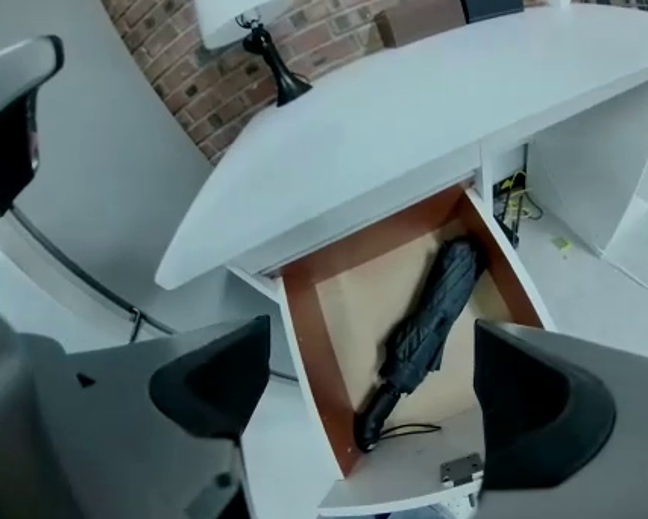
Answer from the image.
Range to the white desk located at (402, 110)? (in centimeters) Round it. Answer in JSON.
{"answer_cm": 18}
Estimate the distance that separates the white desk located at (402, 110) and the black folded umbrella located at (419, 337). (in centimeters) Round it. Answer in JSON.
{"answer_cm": 26}
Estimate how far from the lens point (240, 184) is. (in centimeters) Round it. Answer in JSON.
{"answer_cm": 26}
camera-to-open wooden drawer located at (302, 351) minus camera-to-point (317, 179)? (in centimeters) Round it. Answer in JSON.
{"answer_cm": 12}
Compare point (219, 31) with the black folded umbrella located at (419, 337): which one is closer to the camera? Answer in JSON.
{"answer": "black folded umbrella located at (419, 337)"}
